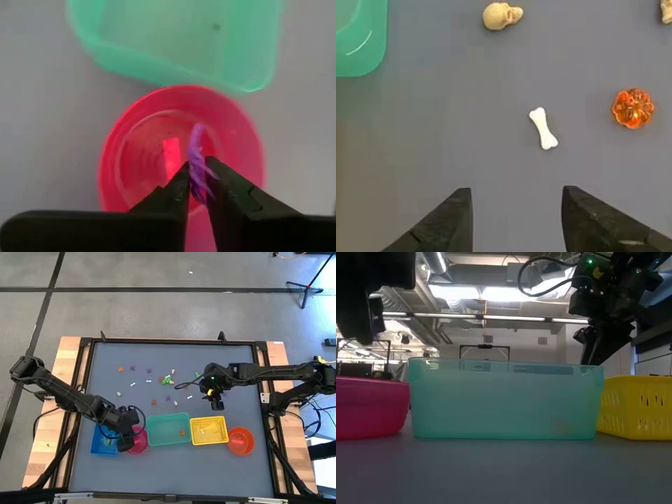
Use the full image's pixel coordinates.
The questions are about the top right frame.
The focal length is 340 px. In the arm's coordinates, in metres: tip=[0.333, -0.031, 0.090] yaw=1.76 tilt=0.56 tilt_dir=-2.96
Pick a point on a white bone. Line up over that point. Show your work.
White bone: at (543, 128)
Spot straight below the gripper: (498, 213)
Gap right in the image ≈ 0.027 m
Gap up in the image ≈ 0.050 m
Image right, in the arm's axes = (cos(yaw), sin(yaw)) = (cos(1.76), sin(1.76)) = (-0.188, 0.982)
Image up, in the arm's axes = (-sin(yaw), cos(yaw)) = (-0.982, -0.188)
Move = gap right × image right + gap up × image up = 0.027 × (-0.188, 0.982) + 0.050 × (-0.982, -0.188) = (-0.054, 0.017) m
Goal = tip + move = (0.333, -0.031) + (-0.054, 0.017) = (0.279, -0.014) m
Distance to move = √((-0.054)² + 0.017²) = 0.057 m
Lined up to begin with (within 0.02 m)? 0.057 ≥ 0.02, so no
